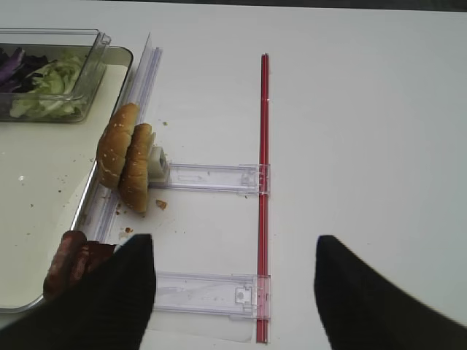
vertical offset, wrist-cam image, gripper line to the upright meat patties @ (x=72, y=264)
[cm] Leave out the unit. Use signs: + is up. -10.2
Along the tool's pointing axis, how far past the tip is the upright meat patties @ (x=72, y=264), in cm? Leave out the unit. 13.4
Which direction, left or right, aligns the end effector with the upright meat patties @ (x=72, y=264)? left
